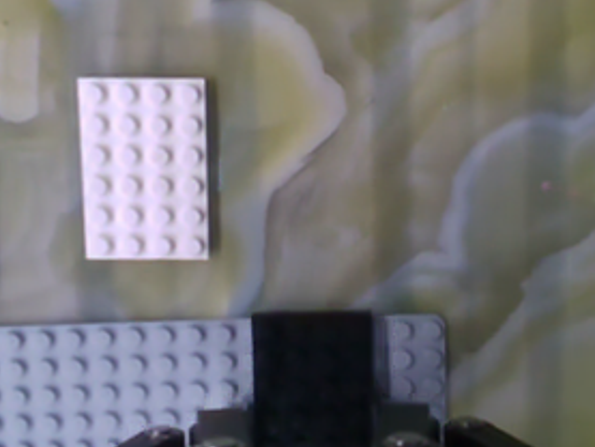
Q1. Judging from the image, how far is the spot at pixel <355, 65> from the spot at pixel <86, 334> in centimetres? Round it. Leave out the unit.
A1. 10

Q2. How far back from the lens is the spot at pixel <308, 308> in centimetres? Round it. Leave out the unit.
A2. 26

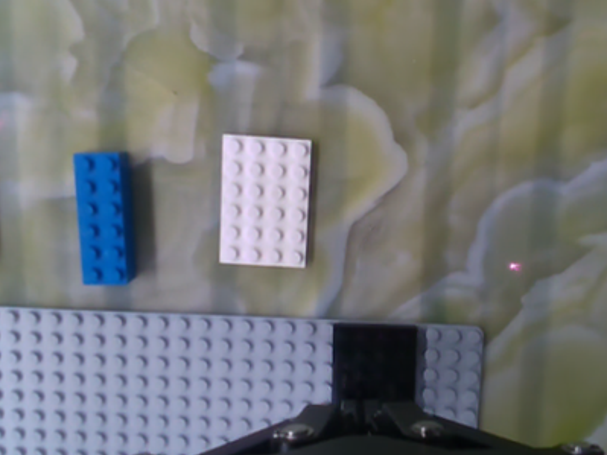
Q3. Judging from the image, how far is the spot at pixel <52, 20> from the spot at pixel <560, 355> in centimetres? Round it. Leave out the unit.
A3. 22

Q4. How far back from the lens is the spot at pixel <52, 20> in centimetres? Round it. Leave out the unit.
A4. 25

